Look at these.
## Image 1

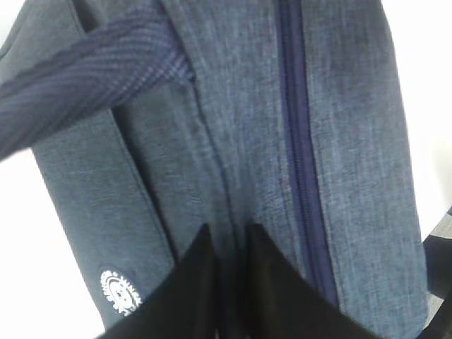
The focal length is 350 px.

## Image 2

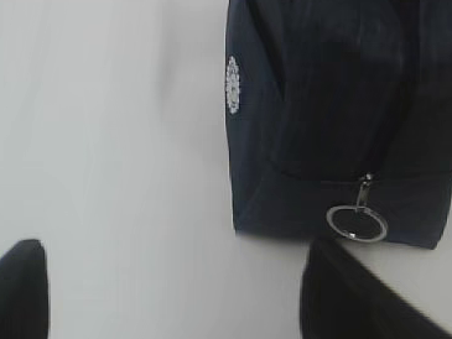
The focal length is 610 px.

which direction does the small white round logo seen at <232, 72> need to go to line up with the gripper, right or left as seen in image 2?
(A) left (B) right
(A)
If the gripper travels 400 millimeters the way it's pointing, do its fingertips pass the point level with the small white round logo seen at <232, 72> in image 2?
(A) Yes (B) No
(A)
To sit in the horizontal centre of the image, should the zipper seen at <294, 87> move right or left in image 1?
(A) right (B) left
(B)
